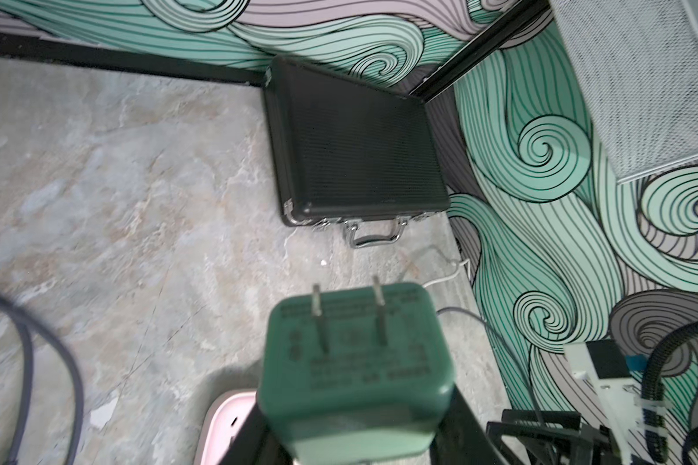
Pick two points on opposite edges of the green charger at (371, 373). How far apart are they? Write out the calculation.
True size: about 4.2 cm
Edges: (262, 376), (455, 372)
Size in pixels = sqrt((455 - 262)^2 + (376 - 372)^2) = 193 px
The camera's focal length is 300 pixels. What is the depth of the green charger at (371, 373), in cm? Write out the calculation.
Depth = focal length * true size / size in pixels = 300 * 4.2 / 193 = 6.5 cm
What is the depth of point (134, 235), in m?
0.292
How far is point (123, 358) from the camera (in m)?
0.261
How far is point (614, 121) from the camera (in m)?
0.389
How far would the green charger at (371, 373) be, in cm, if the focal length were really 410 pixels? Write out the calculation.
Depth = focal length * true size / size in pixels = 410 * 4.2 / 193 = 8.9 cm
